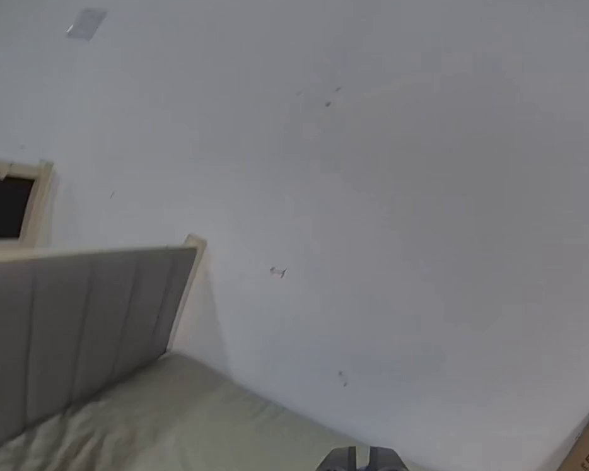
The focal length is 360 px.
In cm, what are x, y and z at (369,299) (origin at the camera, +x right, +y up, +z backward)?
(22.8, -19.3, -105.7)

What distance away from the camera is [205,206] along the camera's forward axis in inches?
46.98

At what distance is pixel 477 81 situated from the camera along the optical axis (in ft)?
3.25

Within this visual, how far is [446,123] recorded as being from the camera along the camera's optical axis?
101.4 centimetres

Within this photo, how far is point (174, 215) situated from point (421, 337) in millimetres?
918

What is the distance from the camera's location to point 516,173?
0.95 metres

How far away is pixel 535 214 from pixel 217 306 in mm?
1071

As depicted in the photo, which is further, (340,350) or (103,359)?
(340,350)

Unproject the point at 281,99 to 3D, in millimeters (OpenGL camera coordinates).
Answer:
(-54, 450, -1143)

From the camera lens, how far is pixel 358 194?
1075 mm

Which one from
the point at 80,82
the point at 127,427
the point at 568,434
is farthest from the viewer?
the point at 80,82

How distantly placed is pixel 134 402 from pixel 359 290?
721mm

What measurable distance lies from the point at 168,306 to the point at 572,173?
1.35 m

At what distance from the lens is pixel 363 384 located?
1.05 metres

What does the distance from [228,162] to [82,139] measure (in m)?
0.73

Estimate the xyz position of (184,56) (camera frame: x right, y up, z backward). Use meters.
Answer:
(-0.434, 0.683, -1.241)

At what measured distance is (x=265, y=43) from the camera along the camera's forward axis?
1.17 meters

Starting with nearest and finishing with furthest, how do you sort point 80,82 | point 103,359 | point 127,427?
point 127,427, point 103,359, point 80,82

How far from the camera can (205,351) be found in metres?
1.18

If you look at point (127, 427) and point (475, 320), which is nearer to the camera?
point (127, 427)

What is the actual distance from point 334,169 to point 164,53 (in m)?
0.84

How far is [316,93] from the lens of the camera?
111.7 cm

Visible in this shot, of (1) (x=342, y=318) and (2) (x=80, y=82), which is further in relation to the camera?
(2) (x=80, y=82)
